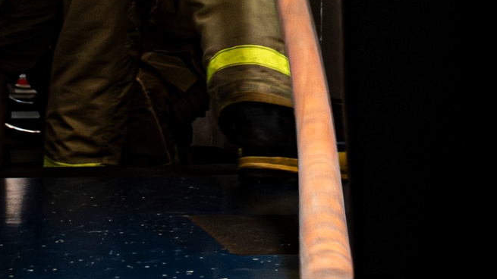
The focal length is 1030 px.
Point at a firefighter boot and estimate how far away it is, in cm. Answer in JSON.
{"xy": [261, 139], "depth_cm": 258.1}
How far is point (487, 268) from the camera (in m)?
1.397
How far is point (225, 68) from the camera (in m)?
2.677
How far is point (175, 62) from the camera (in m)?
3.954
